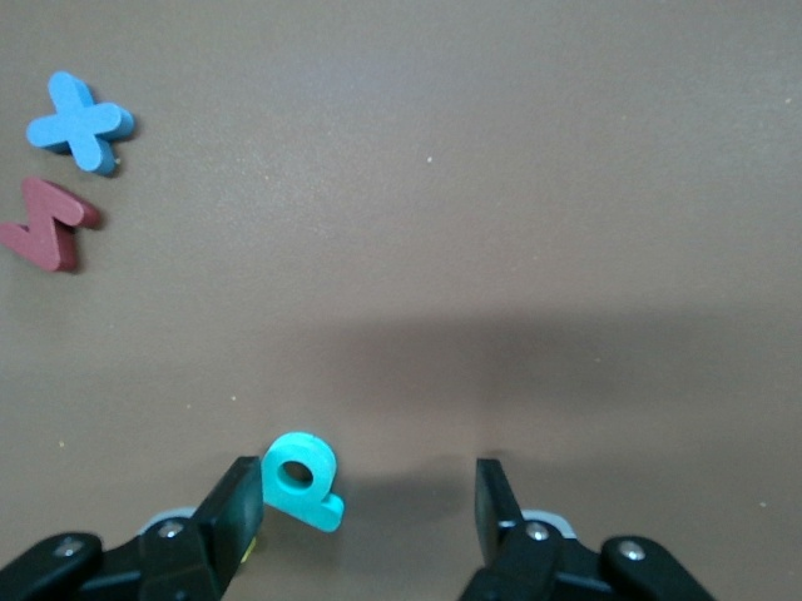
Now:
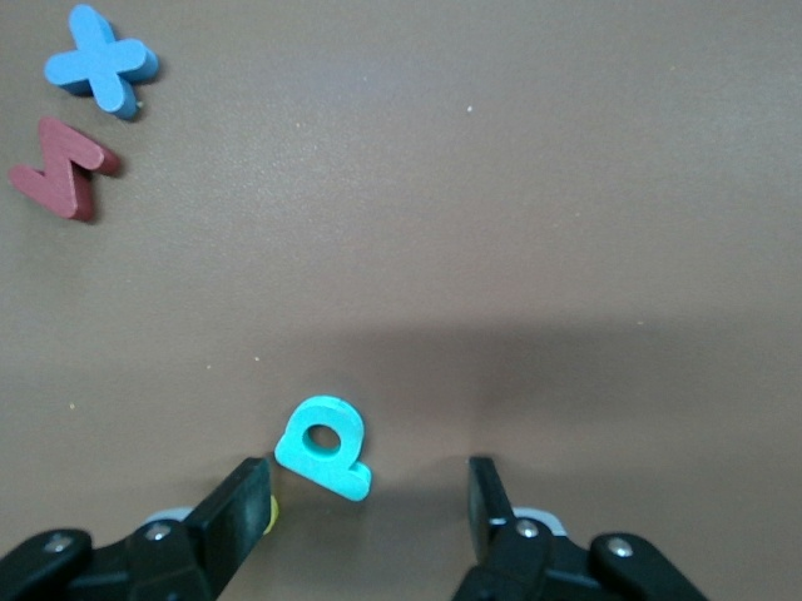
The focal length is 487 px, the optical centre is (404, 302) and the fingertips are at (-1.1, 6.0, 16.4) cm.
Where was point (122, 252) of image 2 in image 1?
[104, 298]
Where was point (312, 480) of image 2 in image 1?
[287, 512]
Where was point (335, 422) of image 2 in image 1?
[307, 459]
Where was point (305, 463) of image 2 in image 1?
[280, 497]
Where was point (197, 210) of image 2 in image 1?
[175, 259]
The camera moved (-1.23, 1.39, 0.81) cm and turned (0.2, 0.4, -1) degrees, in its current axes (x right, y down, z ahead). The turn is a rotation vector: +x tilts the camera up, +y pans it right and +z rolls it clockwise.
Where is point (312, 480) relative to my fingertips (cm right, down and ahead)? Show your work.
Same point in image 1: (287, 512)
Lens distortion: small
Without the rotation = (287, 512) rotated by (-0.2, -0.4, 1) degrees = (280, 512)
Disparity in x = 280 - 312 = -32 px
Pixels from centre = 280 - 404 = -124 px
Depth = (focal length · move right - pixels from centre · move ahead) / disparity = (487 · (-1.23) - (-124) · 0.81) / (-32) = (-599.01 - (-100.44)) / (-32) = -498.57 / (-32) = 15.6 cm
Right of the camera = (x - centre x) · depth / focal length = (312 - 404) · 15.6 / 487 = -2.9 cm
Down from the camera = (y - centre y) · depth / focal length = (480 - 302) · 15.6 / 487 = 5.7 cm
From the fingertips = (right, down, depth) - fingertips = (-2.9, 5.7, 15.6) - (-1.1, 6.0, 16.4) = (-1.8, -0.3, -0.8) cm
Between the fingers? yes
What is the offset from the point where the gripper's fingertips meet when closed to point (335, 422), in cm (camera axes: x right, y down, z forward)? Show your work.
Same point in image 1: (307, 459)
Lens distortion: small
Without the rotation = (307, 459) rotated by (-0.2, -0.4, 1) degrees = (301, 459)
Disparity in y = 459 - 422 = 37 px
Pixels from centre = 459 - 302 = 157 px
Depth = (focal length · move down - pixels from centre · move ahead) / disparity = (487 · 1.39 - 157 · 0.81) / 37 = (676.93 - 127.17) / 37 = 549.76 / 37 = 14.9 cm
Right of the camera = (x - centre x) · depth / focal length = (335 - 404) · 14.9 / 487 = -2.1 cm
Down from the camera = (y - centre y) · depth / focal length = (422 - 302) · 14.9 / 487 = 3.7 cm
From the fingertips = (right, down, depth) - fingertips = (-2.1, 3.7, 14.9) - (-1.1, 6.0, 16.4) = (-1.0, -2.3, -1.5) cm
Between the fingers? no
